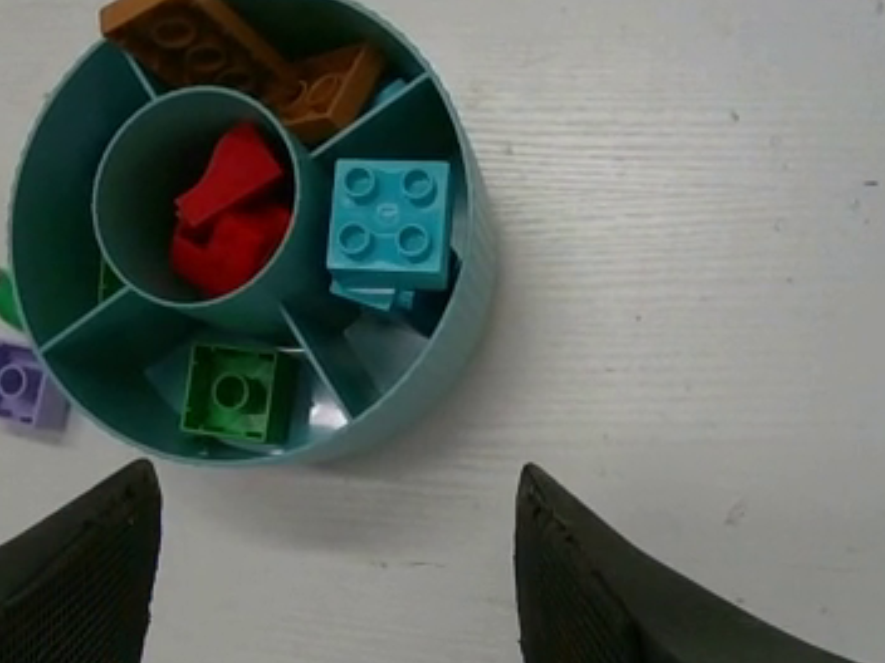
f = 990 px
How deep is the small green lego at pixel (242,388) relative to the fingertips, in the gripper's pointing direction?

13.6 cm

Which is closer to your fingertips, the purple lego at pixel (13,390) or the brown lego at pixel (169,23)?

the brown lego

is the gripper right of the small green lego at pixel (242,388)
Return a boolean.

true

